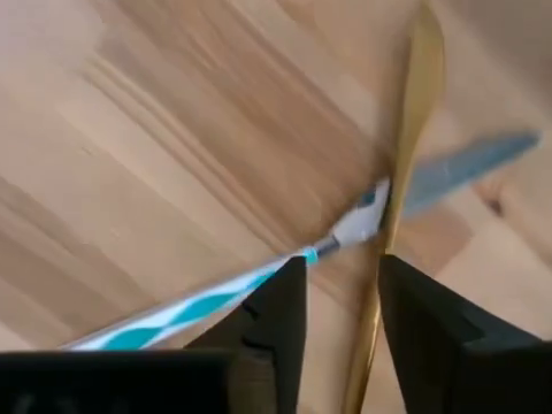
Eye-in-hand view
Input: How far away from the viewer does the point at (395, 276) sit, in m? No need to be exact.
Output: 0.09m
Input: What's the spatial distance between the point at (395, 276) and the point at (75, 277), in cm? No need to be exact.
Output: 14cm
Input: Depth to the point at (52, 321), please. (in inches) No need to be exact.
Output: 7in
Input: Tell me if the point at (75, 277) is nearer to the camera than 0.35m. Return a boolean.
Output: True
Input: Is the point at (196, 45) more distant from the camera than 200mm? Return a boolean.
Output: False
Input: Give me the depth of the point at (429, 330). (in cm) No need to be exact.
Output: 7cm
